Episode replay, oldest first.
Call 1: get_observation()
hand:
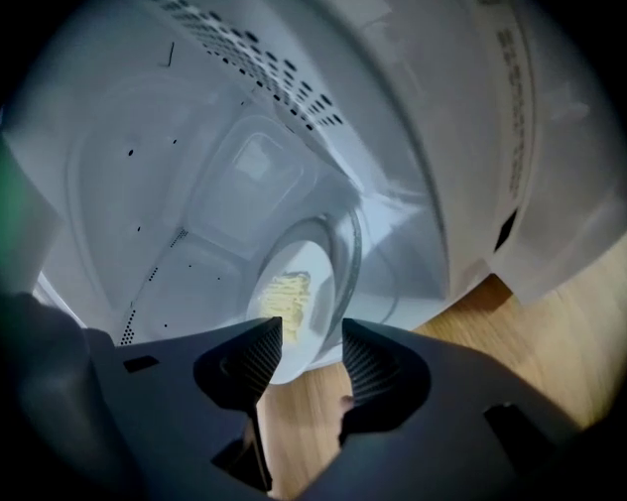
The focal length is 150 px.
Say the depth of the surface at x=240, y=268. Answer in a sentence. The surface at x=240, y=268 lies at roughly 11.0 inches from the camera.
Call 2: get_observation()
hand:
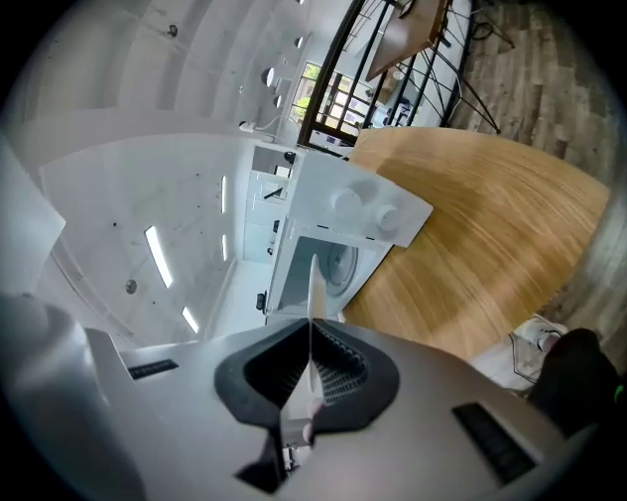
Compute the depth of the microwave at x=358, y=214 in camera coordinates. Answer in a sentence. In this image, the depth of the microwave at x=358, y=214 is roughly 8.6 inches.
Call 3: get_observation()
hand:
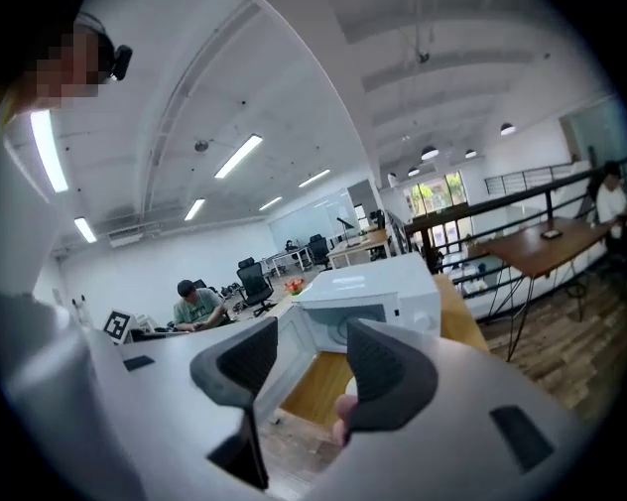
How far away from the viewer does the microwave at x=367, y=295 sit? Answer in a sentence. The distance between the lens and the microwave at x=367, y=295 is 14.4 inches.
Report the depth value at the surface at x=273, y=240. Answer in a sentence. In camera coordinates, the surface at x=273, y=240 has a depth of 259.4 inches.
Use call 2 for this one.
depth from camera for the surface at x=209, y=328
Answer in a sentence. Along the camera's viewing axis, the surface at x=209, y=328 is 154.8 inches out.
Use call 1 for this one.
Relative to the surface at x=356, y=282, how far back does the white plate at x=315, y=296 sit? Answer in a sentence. Along the optical axis, the white plate at x=315, y=296 lies beyond the surface at x=356, y=282 by 0.8 inches.
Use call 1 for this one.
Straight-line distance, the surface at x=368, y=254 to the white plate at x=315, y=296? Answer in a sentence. The vector from the surface at x=368, y=254 to the white plate at x=315, y=296 has a length of 2.4 inches.
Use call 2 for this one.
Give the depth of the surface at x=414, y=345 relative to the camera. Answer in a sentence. The surface at x=414, y=345 has a depth from the camera of 2.4 inches.
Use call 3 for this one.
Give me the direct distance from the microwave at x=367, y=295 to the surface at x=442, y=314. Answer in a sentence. The surface at x=442, y=314 lies at a distance from the microwave at x=367, y=295 of about 15.0 inches.
